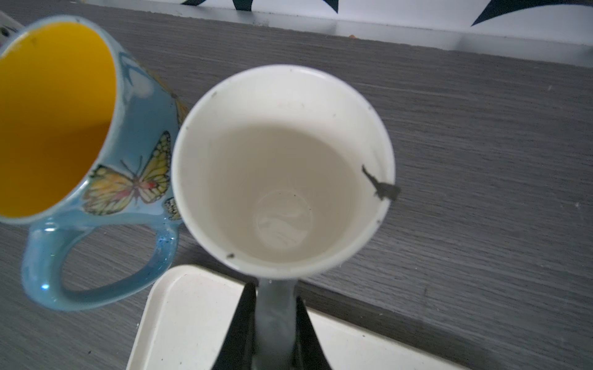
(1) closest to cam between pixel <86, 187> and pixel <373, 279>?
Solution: pixel <86, 187>
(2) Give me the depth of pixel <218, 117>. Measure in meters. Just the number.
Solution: 0.079
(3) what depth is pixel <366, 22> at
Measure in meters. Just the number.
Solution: 0.210
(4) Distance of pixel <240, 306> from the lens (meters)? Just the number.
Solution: 0.077
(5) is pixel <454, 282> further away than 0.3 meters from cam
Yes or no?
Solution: No.
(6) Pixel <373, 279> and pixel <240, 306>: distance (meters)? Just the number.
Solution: 0.120
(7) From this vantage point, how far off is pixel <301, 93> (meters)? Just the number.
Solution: 0.080
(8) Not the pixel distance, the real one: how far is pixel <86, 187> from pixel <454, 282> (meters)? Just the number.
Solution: 0.219
